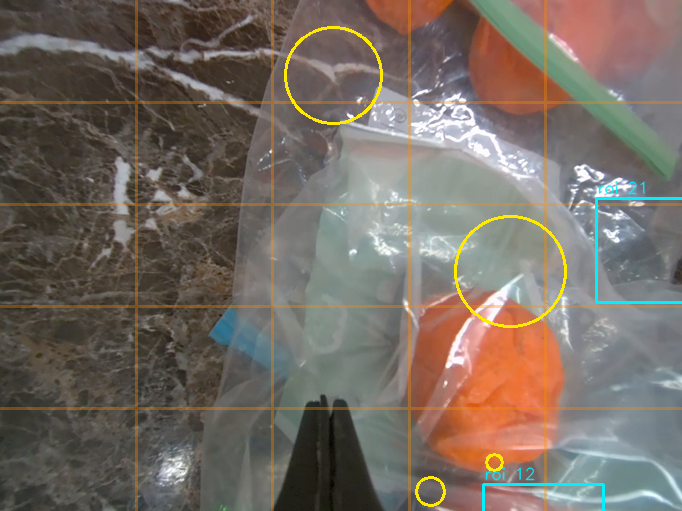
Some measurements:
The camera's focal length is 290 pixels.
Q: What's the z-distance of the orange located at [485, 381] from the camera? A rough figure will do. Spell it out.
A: ten centimetres
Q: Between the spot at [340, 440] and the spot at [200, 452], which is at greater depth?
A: the spot at [200, 452]
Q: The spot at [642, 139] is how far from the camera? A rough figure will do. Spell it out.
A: fourteen centimetres
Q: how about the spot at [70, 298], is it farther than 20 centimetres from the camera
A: no
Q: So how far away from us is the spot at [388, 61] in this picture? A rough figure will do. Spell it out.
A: eighteen centimetres
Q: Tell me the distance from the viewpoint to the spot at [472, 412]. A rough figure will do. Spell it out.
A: ten centimetres
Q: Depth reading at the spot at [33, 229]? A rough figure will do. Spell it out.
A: twelve centimetres
